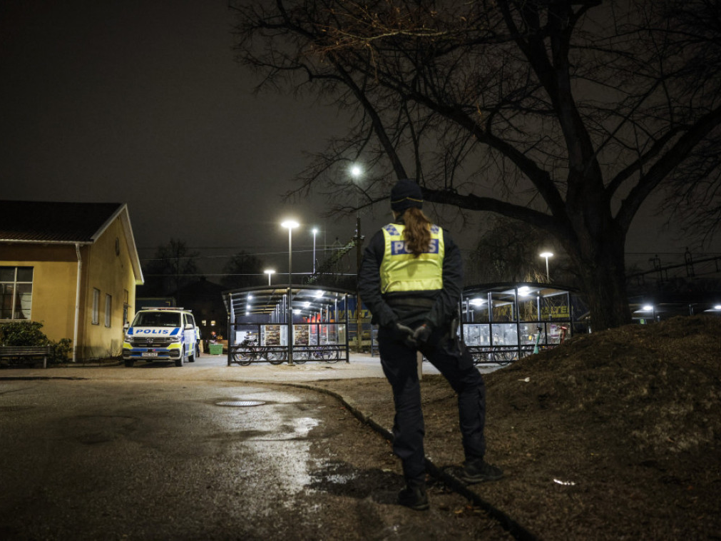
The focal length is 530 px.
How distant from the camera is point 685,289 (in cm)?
6261

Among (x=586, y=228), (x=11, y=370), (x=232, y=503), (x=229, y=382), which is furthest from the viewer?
(x=11, y=370)

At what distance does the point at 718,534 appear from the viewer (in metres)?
2.39

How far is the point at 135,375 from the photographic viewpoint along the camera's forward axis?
1522 cm

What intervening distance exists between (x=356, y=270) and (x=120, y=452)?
3030 cm

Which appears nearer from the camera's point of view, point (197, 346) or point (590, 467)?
point (590, 467)

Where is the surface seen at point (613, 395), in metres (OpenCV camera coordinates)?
(2.12, 1.04, 4.47)

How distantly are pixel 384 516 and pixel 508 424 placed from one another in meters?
2.08

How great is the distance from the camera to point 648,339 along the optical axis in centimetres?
560

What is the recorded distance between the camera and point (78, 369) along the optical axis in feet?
57.9

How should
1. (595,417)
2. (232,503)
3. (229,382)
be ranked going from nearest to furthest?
1. (232,503)
2. (595,417)
3. (229,382)

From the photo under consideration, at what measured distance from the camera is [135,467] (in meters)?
4.27

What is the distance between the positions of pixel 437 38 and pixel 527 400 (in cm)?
401

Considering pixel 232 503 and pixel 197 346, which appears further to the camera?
pixel 197 346

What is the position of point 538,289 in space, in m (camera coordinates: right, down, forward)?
(7.07, 0.76, 21.24)

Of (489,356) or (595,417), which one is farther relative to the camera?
(489,356)

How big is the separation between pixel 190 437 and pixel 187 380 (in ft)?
26.4

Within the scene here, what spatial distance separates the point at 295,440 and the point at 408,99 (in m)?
6.61

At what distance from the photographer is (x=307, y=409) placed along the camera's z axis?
799 cm

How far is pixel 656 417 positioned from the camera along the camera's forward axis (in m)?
3.93

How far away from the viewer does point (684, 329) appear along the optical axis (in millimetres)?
5630

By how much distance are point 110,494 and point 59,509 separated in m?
0.36

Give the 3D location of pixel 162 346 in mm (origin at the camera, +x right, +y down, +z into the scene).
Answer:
(-7445, 2856, 20077)
